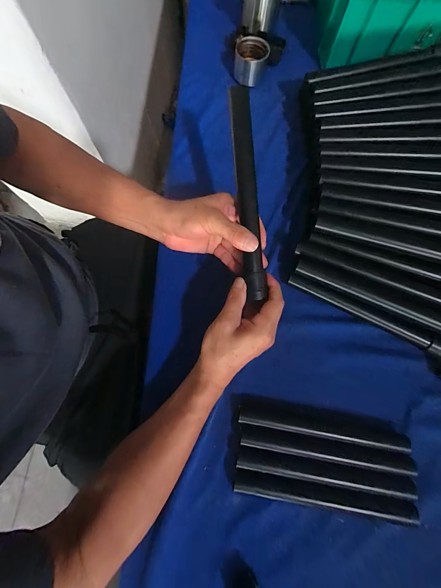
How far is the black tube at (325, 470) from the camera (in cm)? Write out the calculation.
Edges: (238, 457), (416, 489)
Real size: about 22.4 cm
Size in pixels = sqrt((416 - 238)^2 + (489 - 457)^2) = 181 px
Focal length: about 260 px
Distance from the camera = focal length * real size / size in pixels = 260 * 22.4 / 181 = 32.2 cm
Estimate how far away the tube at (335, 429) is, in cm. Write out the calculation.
Edges: (239, 409), (409, 440)
Real size: about 22.2 cm
Size in pixels = sqrt((409 - 239)^2 + (440 - 409)^2) = 173 px
Distance from the camera = focal length * real size / size in pixels = 260 * 22.2 / 173 = 33.4 cm
